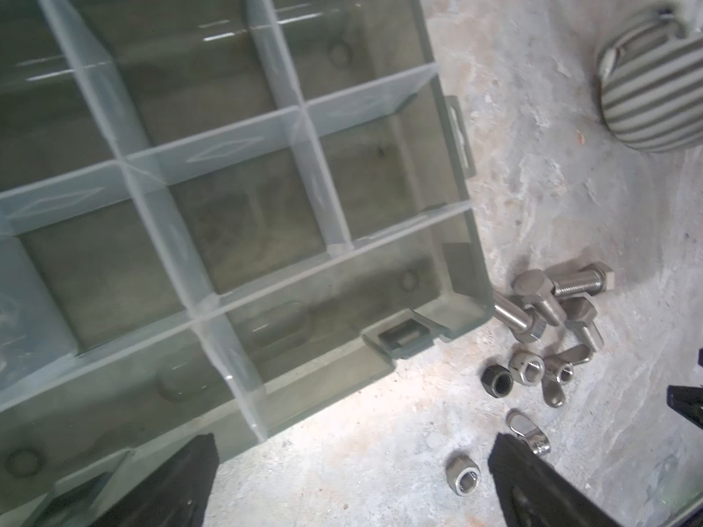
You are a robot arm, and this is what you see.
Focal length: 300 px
the containers near [239, 214] z distance from camera: 177 millimeters.
point [484, 242] z distance from camera: 230 millimeters.
point [245, 460] z distance from camera: 187 millimeters.
point [119, 29] z distance from camera: 157 millimeters.
point [409, 76] z distance from camera: 143 millimeters.
point [607, 168] z distance from camera: 262 millimeters.
depth of point [260, 188]: 179 millimeters.
